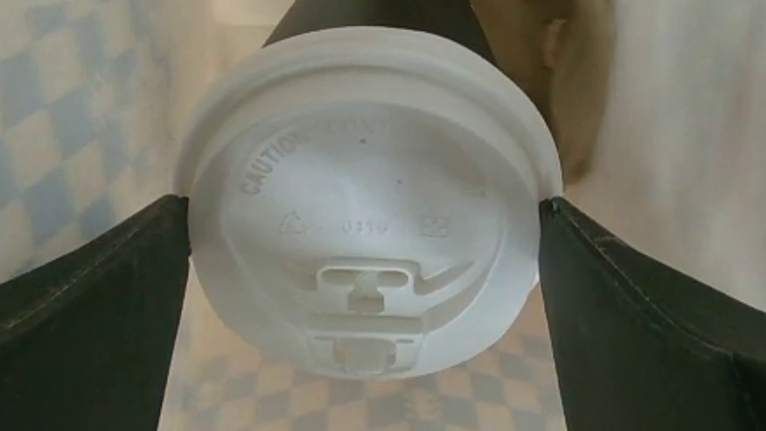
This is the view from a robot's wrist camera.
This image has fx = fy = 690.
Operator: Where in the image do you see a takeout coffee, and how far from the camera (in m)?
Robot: column 365, row 203, 0.142 m
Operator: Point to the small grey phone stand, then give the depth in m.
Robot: I can't spot any small grey phone stand.
